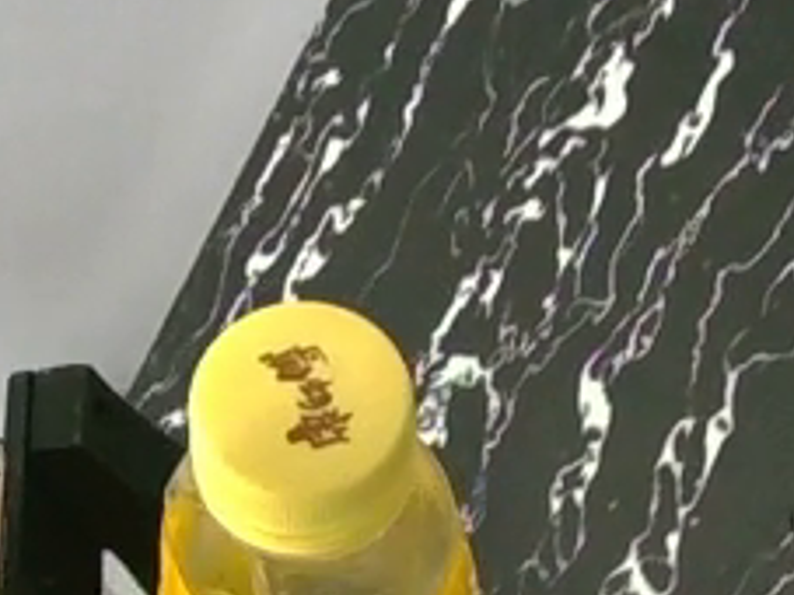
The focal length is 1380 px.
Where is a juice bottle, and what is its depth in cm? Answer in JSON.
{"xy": [320, 593], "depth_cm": 19.8}
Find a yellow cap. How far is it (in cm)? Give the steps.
Pixel: (306, 404)
Endpoints: (302, 302), (302, 554)
Size in the image = 554 - 302 = 252 px
Physical size ~ 3.4 cm
Distance from the camera = focal length * physical size / size in the image = 1380 * 3.4 / 252 = 18.6 cm
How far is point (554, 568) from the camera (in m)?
0.559
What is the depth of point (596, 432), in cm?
56.2
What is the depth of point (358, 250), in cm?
70.7
